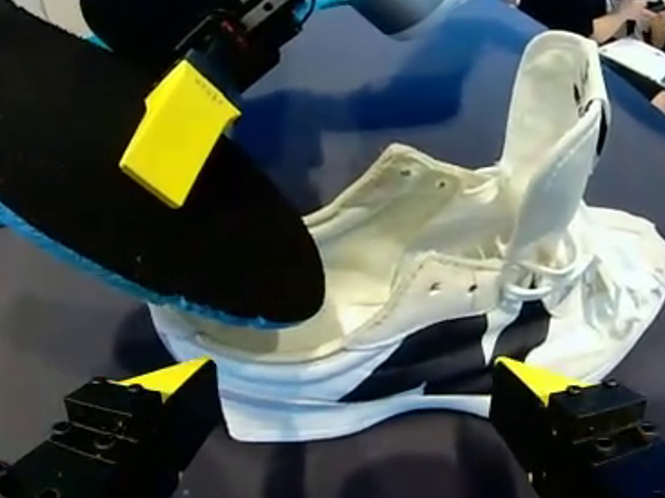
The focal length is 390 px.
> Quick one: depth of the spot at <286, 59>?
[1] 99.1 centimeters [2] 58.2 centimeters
2
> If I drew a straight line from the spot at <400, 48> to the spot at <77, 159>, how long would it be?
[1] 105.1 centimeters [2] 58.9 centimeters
2
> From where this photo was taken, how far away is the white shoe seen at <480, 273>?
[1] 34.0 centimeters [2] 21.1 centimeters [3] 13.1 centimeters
3
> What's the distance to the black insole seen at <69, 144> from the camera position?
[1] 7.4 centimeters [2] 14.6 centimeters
1
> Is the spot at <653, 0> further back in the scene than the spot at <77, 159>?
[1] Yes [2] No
1
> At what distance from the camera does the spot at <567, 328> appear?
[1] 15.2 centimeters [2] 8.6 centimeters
1
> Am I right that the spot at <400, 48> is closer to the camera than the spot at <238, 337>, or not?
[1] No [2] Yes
1
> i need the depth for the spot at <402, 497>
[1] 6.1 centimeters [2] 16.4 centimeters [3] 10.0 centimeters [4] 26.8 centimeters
2
